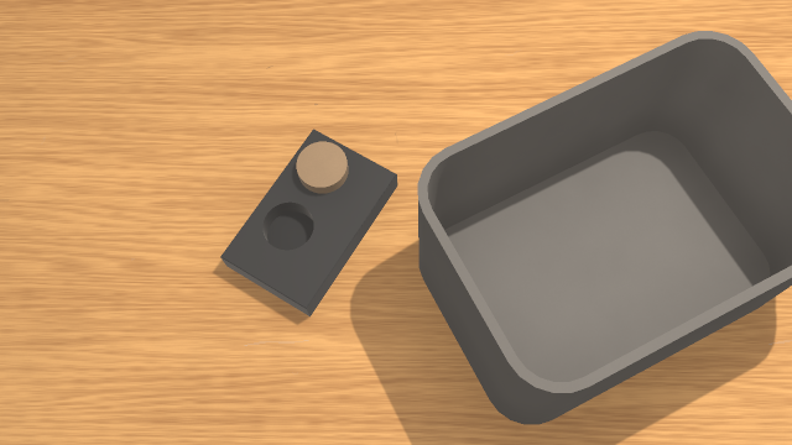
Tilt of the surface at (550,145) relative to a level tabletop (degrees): 90°
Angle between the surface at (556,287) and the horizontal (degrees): 0°
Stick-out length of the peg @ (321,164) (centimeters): 0.8cm
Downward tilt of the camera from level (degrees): 68°
